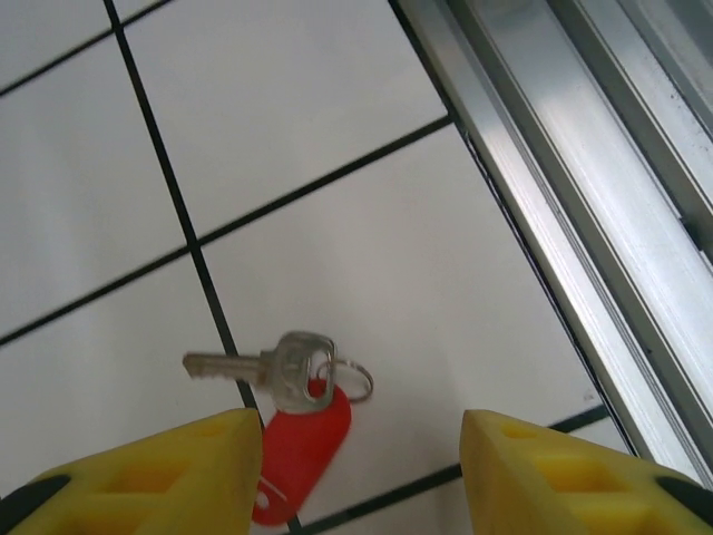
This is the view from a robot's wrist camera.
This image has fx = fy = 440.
1. How would the fingertips need to move, in cm along the camera axes x right, y down, z forward, to reach the bright red tag? Give x, y, z.
(-1.8, 1.9, 4.1)
2. How far is the silver key from the fingertips along the camera's axes (x right, y down, z forward)? Express x, y, z in cm as the signed offset from the fingertips to it.
(-2.5, -0.2, 4.6)
